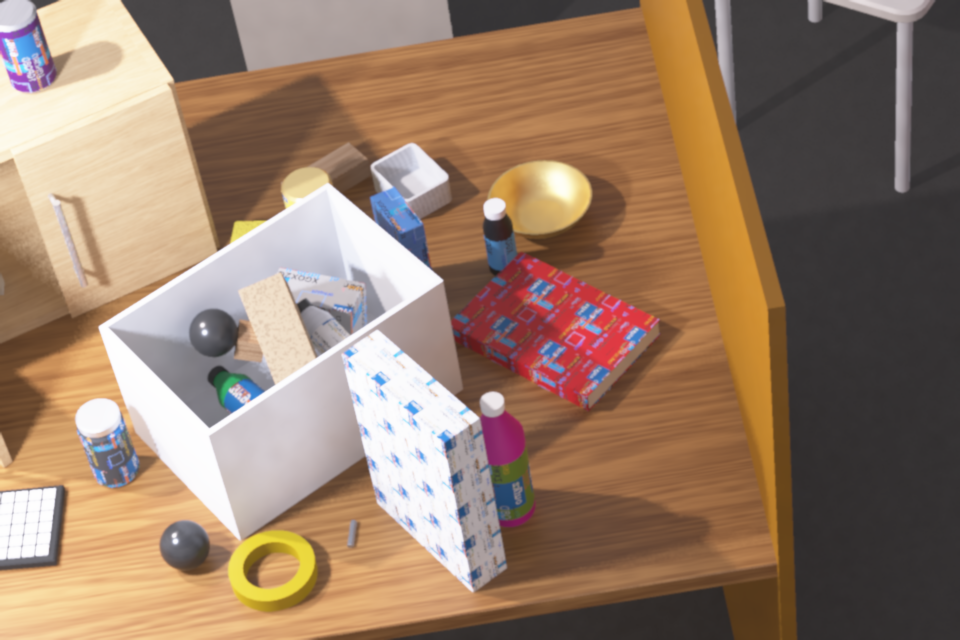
the can at 25,47 to the ball at 213,332 straight line: 0.5 meters.
distance from camera to the spot at 688,425: 3.2 meters.
farthest of the spot at 580,5 and the box at 426,459: The spot at 580,5.
the box at 426,459 distance from the spot at 922,446: 1.6 meters.
lens-to-spot at 502,234 distance: 3.4 meters.
true distance the spot at 490,68 to the spot at 572,321: 0.6 meters.
camera-to-can at 25,47 distance: 3.3 meters.
